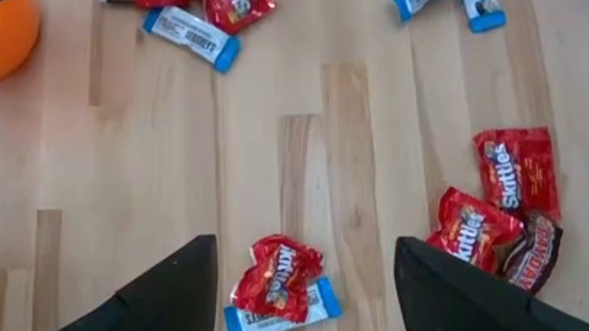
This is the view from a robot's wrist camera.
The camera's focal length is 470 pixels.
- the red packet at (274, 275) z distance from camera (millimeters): 379
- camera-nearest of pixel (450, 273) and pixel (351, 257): pixel (450, 273)
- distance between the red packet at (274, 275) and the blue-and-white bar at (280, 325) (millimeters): 44
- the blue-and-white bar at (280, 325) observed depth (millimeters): 385
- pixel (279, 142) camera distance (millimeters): 430
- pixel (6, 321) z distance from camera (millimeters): 388
